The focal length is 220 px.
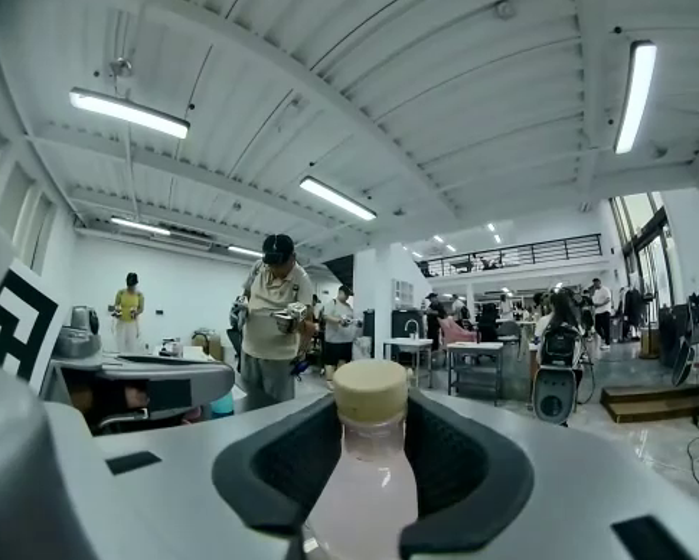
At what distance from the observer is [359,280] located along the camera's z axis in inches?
179.95

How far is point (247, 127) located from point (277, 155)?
0.456m

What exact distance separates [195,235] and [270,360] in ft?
14.070

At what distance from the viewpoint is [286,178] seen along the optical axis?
259.7 centimetres

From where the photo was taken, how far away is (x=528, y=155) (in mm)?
1675

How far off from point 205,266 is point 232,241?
3.000 feet

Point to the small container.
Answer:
(362, 482)

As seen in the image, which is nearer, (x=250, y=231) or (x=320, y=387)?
(x=320, y=387)

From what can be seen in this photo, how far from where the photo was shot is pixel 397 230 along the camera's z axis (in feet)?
12.558

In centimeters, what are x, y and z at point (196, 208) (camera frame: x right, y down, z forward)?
(-264.2, -122.3, 333.6)

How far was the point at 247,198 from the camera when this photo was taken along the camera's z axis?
108.56 inches

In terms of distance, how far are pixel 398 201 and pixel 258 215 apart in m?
2.380

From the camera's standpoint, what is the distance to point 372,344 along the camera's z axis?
3.830 metres

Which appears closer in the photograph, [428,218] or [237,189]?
[237,189]

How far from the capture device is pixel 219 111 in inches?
61.14

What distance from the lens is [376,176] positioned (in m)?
2.489

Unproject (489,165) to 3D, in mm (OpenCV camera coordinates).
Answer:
(1526, -1309, 1982)

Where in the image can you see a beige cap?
(371, 391)

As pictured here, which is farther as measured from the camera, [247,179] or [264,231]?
[264,231]
